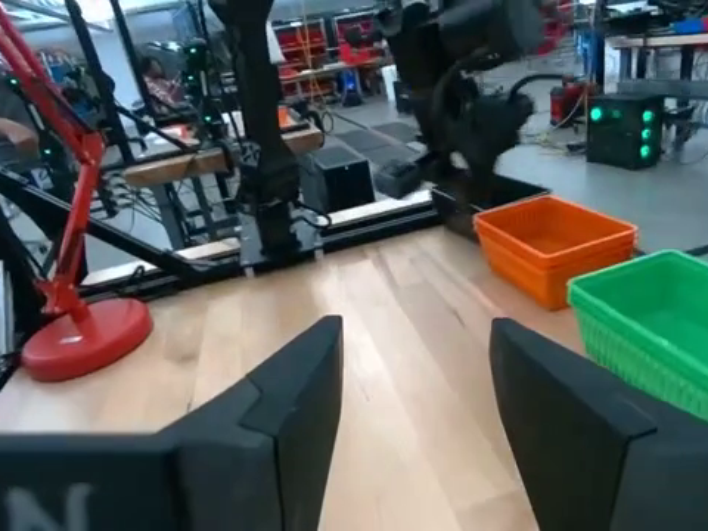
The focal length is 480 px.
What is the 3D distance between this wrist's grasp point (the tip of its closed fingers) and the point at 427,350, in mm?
370

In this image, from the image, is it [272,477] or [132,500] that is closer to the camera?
[132,500]

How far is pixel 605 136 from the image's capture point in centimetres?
358.3

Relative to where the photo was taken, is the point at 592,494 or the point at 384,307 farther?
the point at 384,307

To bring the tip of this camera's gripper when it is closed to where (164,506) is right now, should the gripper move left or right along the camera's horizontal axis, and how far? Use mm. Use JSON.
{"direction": "left", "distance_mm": 29}

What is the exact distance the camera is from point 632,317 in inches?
16.62

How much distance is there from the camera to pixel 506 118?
462mm

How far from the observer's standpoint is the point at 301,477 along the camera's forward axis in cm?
7.5

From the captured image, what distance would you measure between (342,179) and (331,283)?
6.615 ft

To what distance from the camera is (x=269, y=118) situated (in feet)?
2.133

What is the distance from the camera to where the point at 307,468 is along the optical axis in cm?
7.9

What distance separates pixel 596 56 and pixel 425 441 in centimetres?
438.9

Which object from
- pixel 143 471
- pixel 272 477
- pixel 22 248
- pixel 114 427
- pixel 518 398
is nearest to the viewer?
pixel 143 471

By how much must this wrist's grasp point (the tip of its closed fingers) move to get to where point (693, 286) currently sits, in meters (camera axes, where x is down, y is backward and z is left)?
(0.000, -0.287, -0.281)

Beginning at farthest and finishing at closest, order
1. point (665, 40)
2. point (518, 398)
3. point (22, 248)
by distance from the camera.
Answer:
1. point (665, 40)
2. point (22, 248)
3. point (518, 398)

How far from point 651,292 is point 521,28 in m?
0.264

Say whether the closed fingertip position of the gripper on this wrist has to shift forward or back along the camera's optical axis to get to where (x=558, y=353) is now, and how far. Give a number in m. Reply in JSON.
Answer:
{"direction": "back", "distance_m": 0.023}

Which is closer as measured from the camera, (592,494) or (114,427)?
(592,494)

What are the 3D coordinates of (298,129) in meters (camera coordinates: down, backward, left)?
(-0.636, -2.215, 0.256)

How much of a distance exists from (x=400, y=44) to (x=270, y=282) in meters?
0.372

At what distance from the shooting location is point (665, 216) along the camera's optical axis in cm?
255.6

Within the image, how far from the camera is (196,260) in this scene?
78.9 centimetres

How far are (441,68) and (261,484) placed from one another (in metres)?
0.473

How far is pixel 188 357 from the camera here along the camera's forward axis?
54.4 centimetres

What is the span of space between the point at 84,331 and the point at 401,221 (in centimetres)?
47.0

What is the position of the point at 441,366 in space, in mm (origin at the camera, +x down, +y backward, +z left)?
(95, -442, -83)

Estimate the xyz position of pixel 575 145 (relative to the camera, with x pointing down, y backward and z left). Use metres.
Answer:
(-1.067, -4.102, -1.972)
